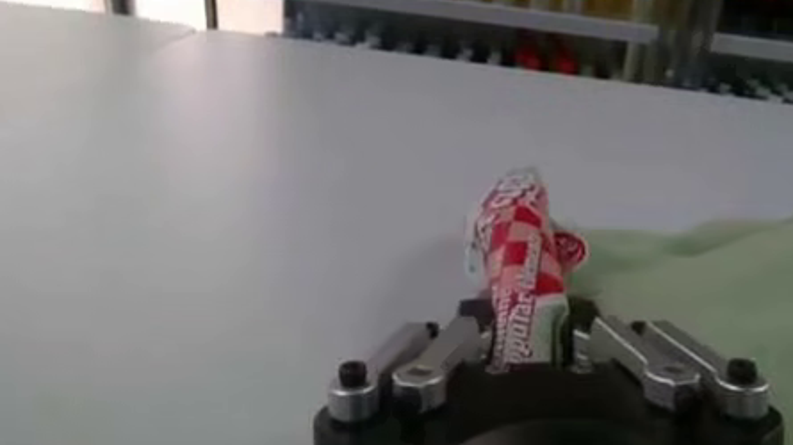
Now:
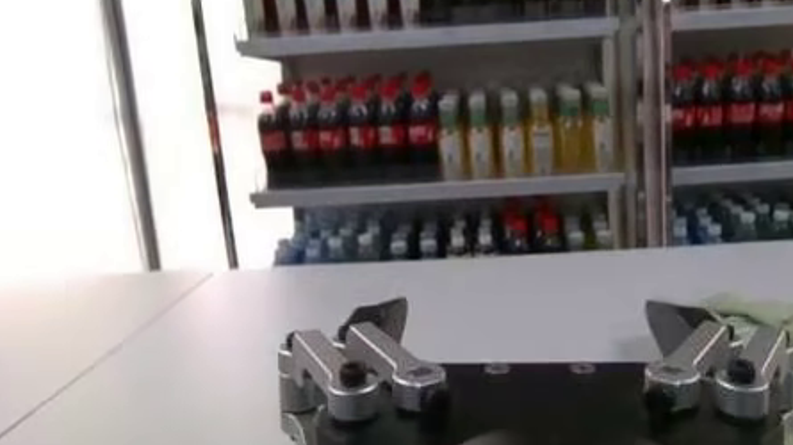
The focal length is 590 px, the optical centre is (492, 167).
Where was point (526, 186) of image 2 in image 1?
[549, 20]
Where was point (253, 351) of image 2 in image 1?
[244, 119]
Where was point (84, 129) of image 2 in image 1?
out of view
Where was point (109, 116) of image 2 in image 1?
out of view
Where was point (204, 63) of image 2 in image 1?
out of view
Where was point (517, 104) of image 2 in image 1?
out of view
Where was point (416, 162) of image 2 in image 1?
out of view
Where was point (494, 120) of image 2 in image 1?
out of view
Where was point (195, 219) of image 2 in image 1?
[172, 0]
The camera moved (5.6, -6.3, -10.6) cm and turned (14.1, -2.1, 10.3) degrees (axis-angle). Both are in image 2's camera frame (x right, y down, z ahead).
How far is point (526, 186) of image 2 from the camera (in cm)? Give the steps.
Match in image 1: (549, 20)
Lens distortion: small
Corrected for the turn = (549, 20) rotated by (-14.1, 2.1, -10.3) degrees = (555, 158)
Shift in x = 555 - 526 = 29 px
Pixels from centre = 555 - 492 = 63 px
Depth = (focal length * move right - pixels from centre * move ahead) / shift = (590 * 5.6 - 63 * (-10.6)) / 29 = (3304 - (-667.8)) / 29 = 3971.8 / 29 = 137.0 cm
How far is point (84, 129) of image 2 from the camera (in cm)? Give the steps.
Match in image 1: out of view, so can't triangulate
Estimated depth ≈ 203.2 cm
